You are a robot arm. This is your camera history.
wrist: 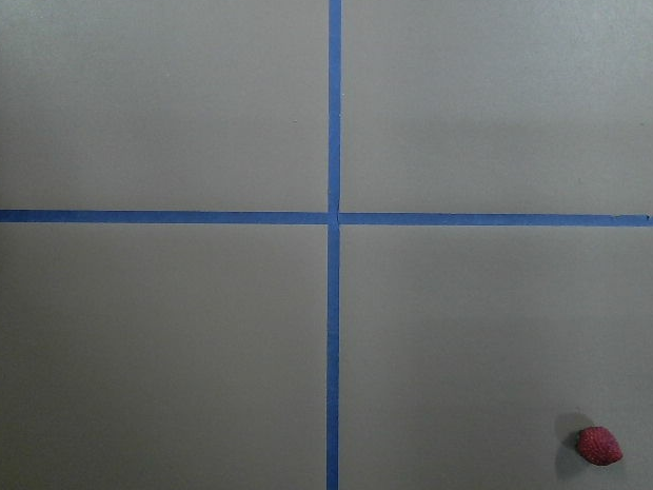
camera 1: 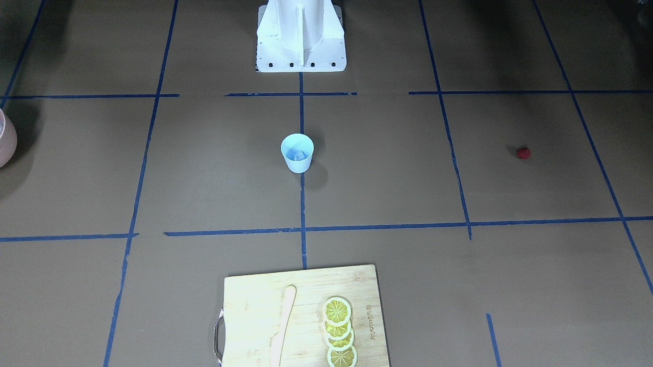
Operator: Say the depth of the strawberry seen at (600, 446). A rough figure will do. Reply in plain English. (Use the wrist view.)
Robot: Approximately 38 cm.
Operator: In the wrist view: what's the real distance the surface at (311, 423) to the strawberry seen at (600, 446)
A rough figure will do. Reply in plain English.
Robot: Close to 23 cm.
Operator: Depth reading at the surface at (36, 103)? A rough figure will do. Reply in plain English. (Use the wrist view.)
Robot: Roughly 39 cm from the viewpoint.
